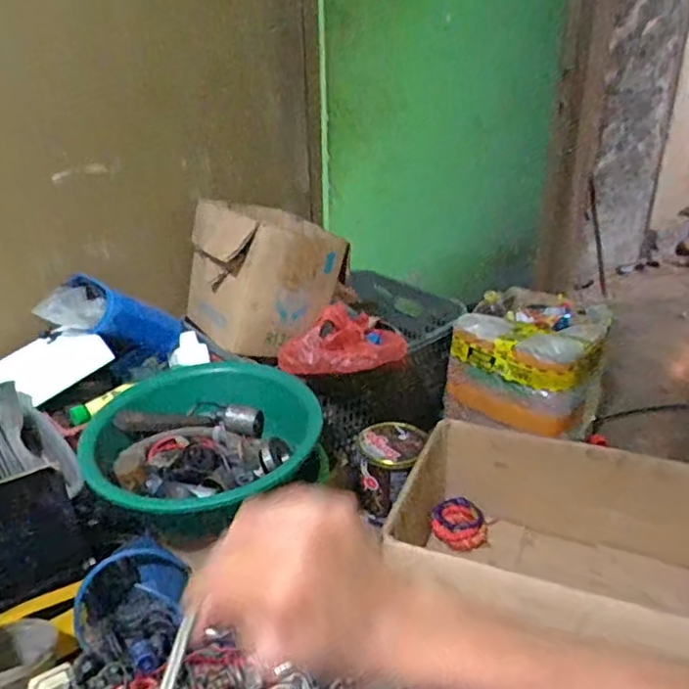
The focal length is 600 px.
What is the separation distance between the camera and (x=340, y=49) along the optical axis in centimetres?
144.8

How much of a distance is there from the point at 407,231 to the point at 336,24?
54.2 centimetres

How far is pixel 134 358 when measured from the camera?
3.855 ft

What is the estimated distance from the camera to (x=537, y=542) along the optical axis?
1101mm

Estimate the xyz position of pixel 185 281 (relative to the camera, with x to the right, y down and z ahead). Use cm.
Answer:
(-36.2, -14.4, 137.1)

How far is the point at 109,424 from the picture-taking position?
1.003m

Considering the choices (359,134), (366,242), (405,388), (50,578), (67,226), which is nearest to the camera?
(50,578)

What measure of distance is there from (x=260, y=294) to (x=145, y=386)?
26.8 cm

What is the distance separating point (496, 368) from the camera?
1.227 m

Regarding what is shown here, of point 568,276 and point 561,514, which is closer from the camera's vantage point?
point 561,514

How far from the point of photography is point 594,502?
106.6 centimetres

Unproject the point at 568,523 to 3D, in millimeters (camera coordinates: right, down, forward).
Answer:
(418, 334, 1127)

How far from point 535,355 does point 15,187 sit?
39.77 inches

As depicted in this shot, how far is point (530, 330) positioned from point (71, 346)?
0.912 meters

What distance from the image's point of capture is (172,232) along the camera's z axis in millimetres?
1330

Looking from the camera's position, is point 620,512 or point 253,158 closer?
point 620,512

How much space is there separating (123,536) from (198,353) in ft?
1.267

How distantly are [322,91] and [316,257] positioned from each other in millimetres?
540

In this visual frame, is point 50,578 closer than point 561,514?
Yes

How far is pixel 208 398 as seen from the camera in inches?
42.14

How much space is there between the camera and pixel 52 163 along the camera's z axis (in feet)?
3.619

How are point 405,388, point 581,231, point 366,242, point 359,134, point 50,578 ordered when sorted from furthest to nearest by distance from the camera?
point 581,231, point 366,242, point 359,134, point 405,388, point 50,578

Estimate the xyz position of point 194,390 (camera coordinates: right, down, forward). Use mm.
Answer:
(-267, 83, 1073)
